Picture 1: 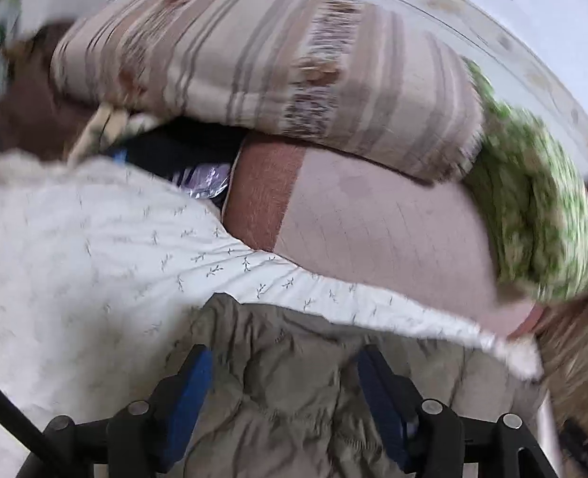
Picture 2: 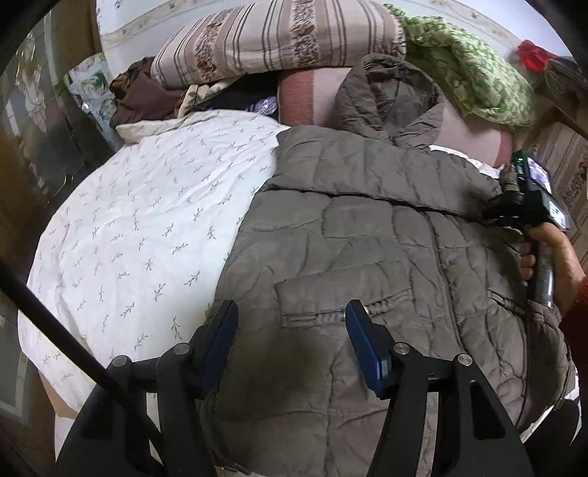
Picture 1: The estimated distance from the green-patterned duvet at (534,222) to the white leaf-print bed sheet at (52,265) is 79.3 centimetres.
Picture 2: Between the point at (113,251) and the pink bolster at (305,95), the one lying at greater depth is the pink bolster at (305,95).
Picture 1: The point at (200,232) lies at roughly 45.2 centimetres from the camera.
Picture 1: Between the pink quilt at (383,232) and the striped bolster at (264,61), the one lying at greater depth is the pink quilt.
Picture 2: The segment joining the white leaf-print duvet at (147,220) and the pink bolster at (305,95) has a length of 49.1 centimetres.
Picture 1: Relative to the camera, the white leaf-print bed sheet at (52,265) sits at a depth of 30.4 centimetres.
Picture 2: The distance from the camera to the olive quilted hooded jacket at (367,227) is 27.0 centimetres.
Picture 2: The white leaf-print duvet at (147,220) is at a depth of 32.8 centimetres.
